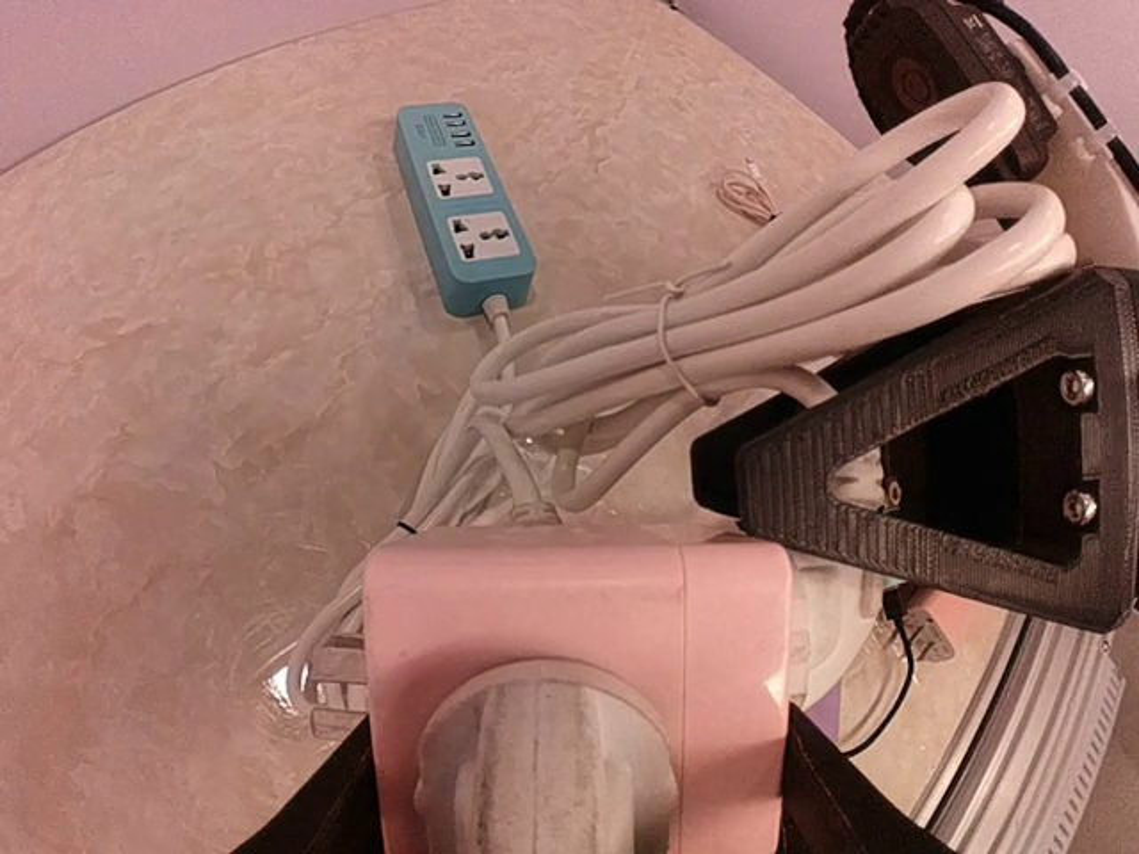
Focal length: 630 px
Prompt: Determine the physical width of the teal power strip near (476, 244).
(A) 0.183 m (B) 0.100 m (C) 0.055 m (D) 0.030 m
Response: C

